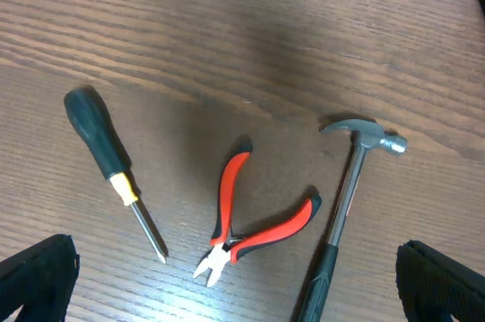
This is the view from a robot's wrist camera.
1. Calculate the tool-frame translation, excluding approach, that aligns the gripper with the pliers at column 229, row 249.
In the end effector's frame, pointing the fingers straight at the pliers at column 229, row 249 calls for a shift of 0.7 cm to the left and 11.0 cm down.
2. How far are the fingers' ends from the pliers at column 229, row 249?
From the fingertips, the distance to the pliers at column 229, row 249 comes to 15.9 cm.
